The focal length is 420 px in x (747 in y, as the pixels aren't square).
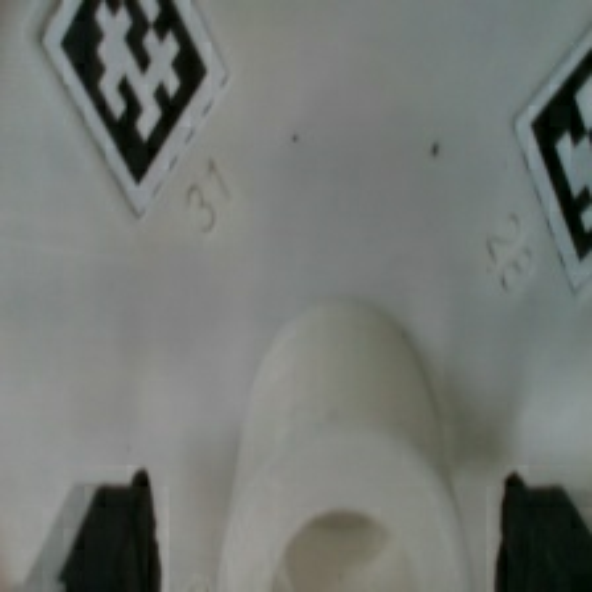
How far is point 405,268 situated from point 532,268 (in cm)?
2.6

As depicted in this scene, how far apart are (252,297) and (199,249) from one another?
0.012 meters

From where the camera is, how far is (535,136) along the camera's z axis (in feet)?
0.266

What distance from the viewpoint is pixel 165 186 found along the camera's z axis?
0.084m

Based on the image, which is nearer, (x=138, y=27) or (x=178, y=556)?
(x=138, y=27)

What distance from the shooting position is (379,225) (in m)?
0.084

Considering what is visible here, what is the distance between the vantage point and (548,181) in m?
0.083

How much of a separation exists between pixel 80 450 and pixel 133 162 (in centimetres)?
4.2

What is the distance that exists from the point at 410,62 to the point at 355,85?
0.011m

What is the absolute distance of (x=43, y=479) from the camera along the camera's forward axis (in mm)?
100

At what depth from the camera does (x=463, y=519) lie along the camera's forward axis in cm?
9.8

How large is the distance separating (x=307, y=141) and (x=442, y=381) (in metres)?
0.041

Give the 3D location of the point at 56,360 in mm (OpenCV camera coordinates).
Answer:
(-54, 9, 93)

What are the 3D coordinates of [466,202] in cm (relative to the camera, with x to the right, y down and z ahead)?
(3.3, -1.0, 8.3)

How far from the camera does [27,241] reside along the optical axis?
87mm

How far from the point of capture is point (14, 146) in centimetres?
8.3

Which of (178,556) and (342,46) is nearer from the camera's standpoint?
(342,46)

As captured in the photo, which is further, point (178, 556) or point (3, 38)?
point (178, 556)

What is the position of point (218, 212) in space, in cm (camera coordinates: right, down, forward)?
(-1.7, -0.9, 8.5)

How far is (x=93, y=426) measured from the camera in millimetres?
97
